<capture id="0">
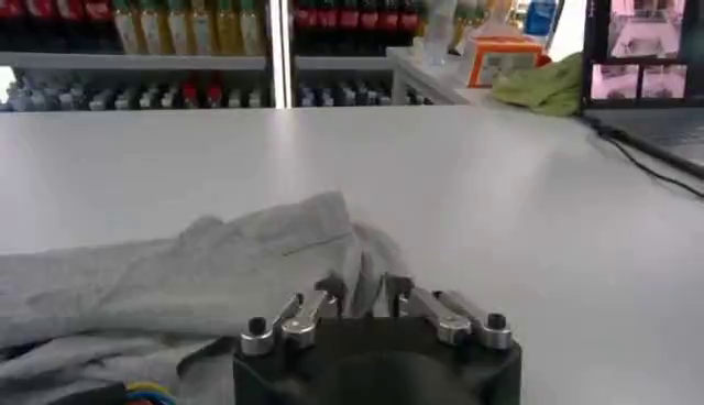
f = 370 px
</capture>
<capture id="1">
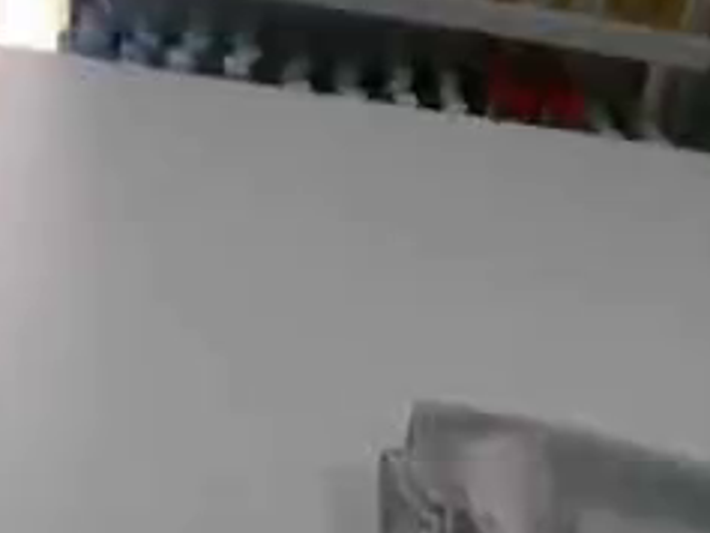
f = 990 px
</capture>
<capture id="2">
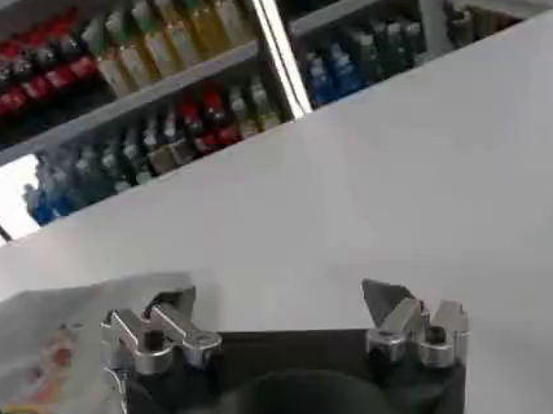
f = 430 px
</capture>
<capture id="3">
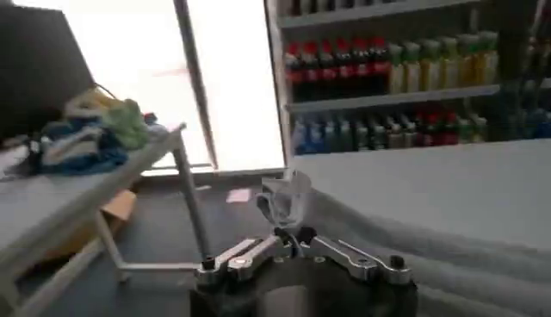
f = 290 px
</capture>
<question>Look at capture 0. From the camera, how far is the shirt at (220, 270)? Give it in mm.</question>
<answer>252</answer>
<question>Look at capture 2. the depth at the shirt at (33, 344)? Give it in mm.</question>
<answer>357</answer>
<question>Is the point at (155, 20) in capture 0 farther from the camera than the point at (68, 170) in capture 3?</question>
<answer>Yes.</answer>
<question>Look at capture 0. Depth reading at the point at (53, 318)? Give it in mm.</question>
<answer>206</answer>
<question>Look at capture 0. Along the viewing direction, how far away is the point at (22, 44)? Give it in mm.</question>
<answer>1053</answer>
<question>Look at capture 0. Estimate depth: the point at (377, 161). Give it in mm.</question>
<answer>435</answer>
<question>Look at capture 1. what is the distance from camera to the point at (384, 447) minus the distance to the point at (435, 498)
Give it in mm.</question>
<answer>40</answer>
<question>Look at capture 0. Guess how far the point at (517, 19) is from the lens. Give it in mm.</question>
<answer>1354</answer>
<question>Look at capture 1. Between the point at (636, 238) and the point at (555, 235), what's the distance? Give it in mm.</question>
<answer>42</answer>
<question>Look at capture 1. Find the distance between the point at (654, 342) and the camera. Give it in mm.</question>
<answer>366</answer>
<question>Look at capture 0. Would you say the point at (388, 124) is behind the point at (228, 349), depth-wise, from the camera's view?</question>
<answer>Yes.</answer>
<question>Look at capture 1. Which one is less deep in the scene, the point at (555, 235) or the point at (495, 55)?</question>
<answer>point at (555, 235)</answer>
